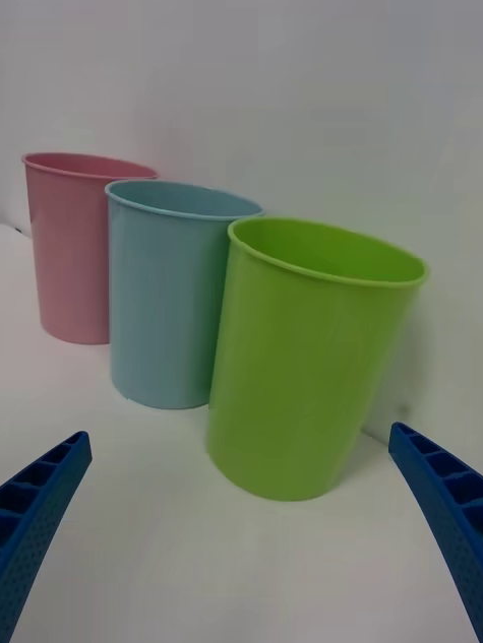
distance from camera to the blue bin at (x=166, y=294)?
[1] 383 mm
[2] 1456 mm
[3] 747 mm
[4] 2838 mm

[1] 383 mm

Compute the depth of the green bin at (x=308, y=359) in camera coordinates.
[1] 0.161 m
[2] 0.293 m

[2] 0.293 m

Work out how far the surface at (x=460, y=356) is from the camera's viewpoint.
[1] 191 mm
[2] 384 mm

[2] 384 mm

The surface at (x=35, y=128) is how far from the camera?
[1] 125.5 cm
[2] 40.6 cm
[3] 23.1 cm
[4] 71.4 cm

[4] 71.4 cm

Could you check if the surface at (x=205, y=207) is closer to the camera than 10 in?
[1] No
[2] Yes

[1] No

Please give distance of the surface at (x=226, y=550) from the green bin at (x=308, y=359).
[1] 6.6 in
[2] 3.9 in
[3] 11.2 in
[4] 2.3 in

[1] 6.6 in

